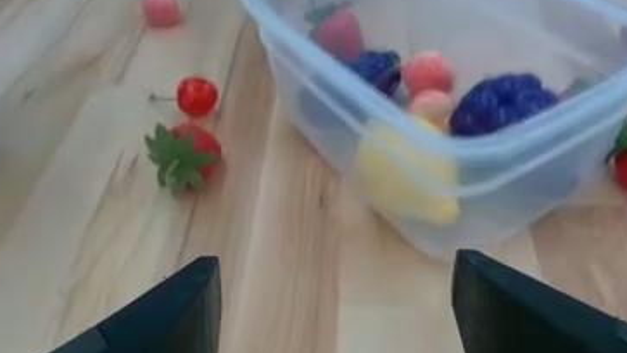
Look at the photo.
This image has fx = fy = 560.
Comparing how far the surface at column 399, row 198 and the surface at column 361, row 14 are from the camera, the nearer is the surface at column 399, row 198.
The surface at column 579, row 286 sits 24 centimetres from the camera.
Looking through the camera, the surface at column 563, row 277 is about 25 centimetres away.
